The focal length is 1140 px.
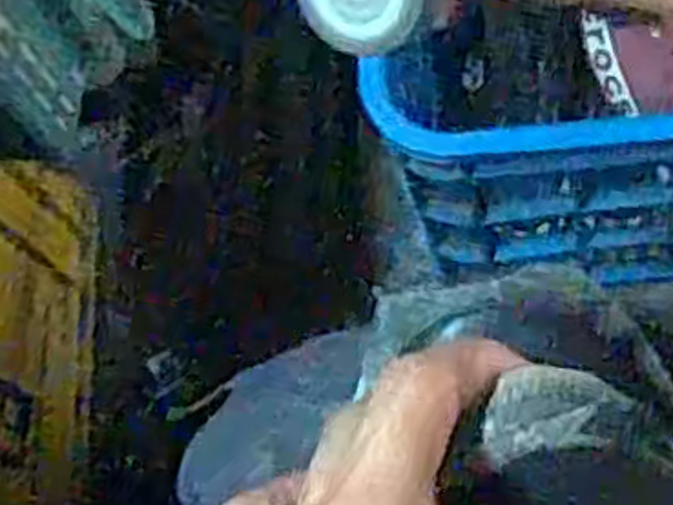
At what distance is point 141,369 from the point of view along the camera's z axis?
46.9 centimetres

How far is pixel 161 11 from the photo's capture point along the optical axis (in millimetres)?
544

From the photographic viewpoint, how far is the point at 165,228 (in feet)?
1.66

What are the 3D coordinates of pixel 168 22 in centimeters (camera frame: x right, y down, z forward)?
(-7.4, -10.6, 54.5)

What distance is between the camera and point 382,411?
0.28 meters

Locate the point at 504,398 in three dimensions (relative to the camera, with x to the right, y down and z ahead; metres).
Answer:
(0.044, 0.038, 0.293)

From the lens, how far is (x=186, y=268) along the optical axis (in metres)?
0.50

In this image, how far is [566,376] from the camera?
0.30 meters

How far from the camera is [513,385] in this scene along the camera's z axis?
0.966 ft

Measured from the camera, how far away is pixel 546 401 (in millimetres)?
294

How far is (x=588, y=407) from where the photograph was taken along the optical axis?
0.29m

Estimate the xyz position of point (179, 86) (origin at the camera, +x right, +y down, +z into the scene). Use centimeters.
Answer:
(-6.8, -7.5, 53.7)
